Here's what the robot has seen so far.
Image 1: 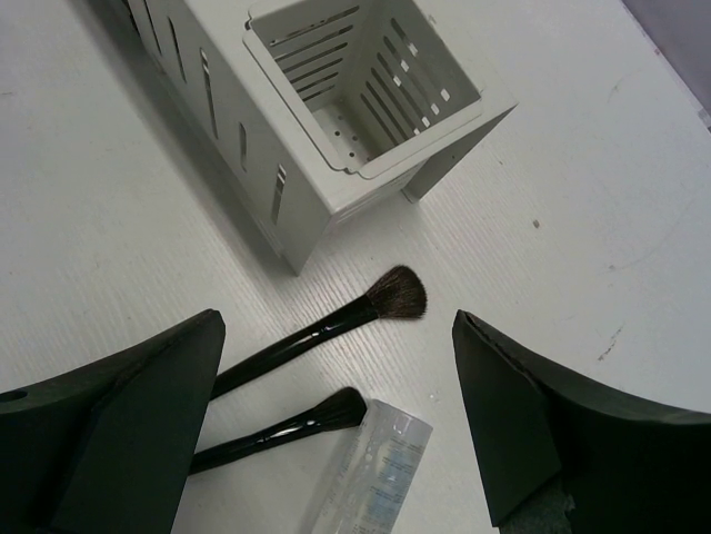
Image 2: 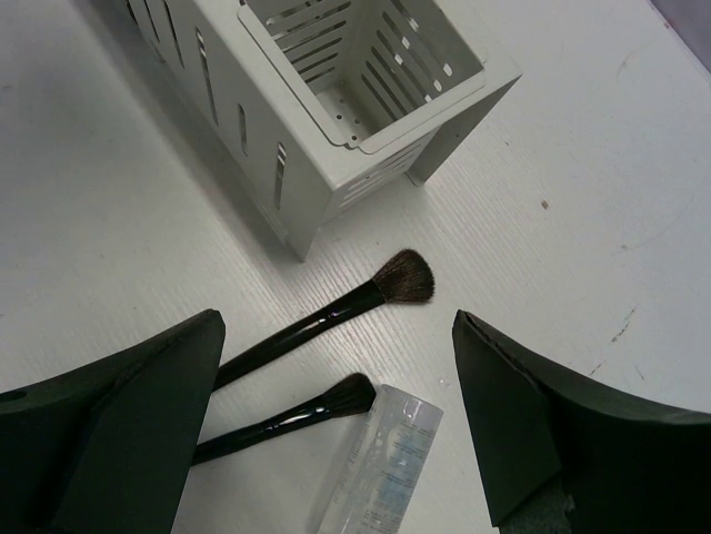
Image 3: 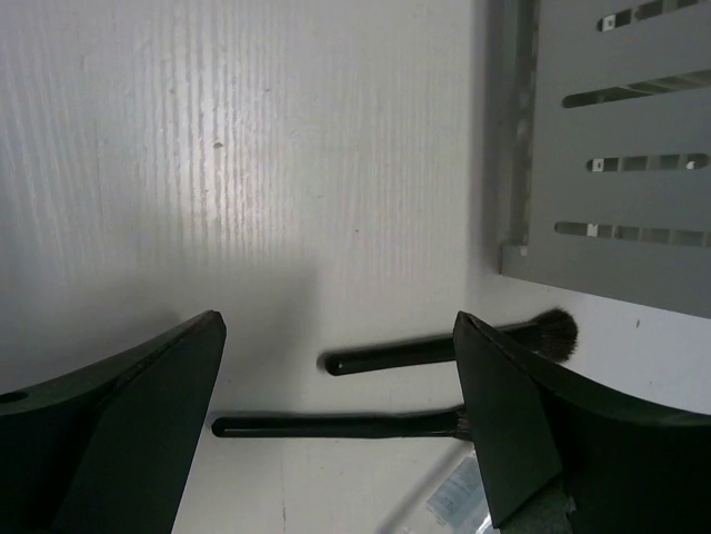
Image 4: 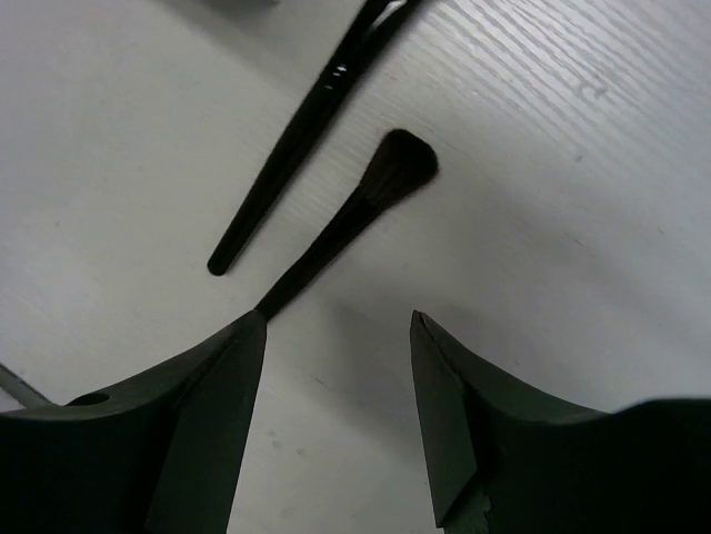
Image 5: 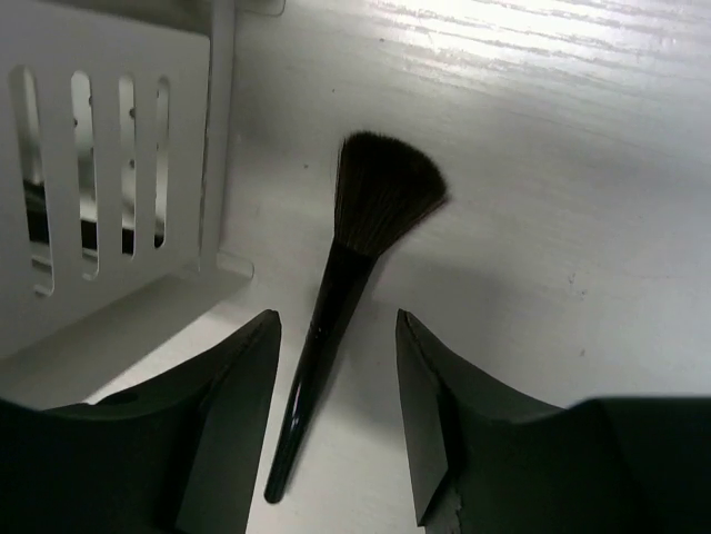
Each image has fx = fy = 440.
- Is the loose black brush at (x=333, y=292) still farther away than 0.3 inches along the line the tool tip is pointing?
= Yes.
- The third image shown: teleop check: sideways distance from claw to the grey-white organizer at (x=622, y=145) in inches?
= right by 5.0
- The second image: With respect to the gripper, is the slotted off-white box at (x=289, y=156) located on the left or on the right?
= left
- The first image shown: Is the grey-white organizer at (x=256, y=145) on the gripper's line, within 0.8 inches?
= No.
